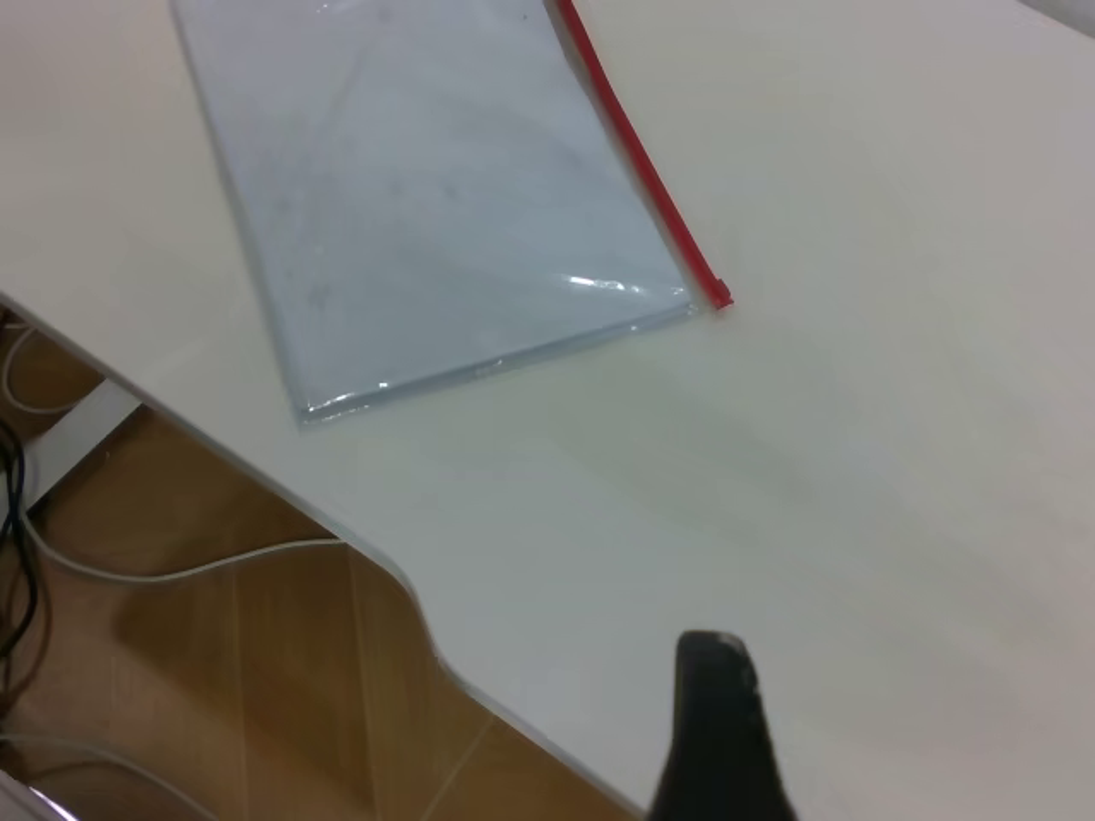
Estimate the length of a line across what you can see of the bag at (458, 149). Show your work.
Physical size: about 23.1 cm
Opposite edges: (237, 217), (617, 102)
Apparent size = sqrt((617 - 237)^2 + (217 - 102)^2) = 397 px
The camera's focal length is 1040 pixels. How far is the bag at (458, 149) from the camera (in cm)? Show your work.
Distance from the camera = focal length * physical size / apparent size = 1040 * 23.1 / 397 = 60.5 cm
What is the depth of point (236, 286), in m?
0.543
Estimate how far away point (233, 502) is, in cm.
133.1
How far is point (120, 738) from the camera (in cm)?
119.2
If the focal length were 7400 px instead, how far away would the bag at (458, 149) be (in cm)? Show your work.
Distance from the camera = focal length * physical size / apparent size = 7400 * 23.1 / 397 = 430.6 cm
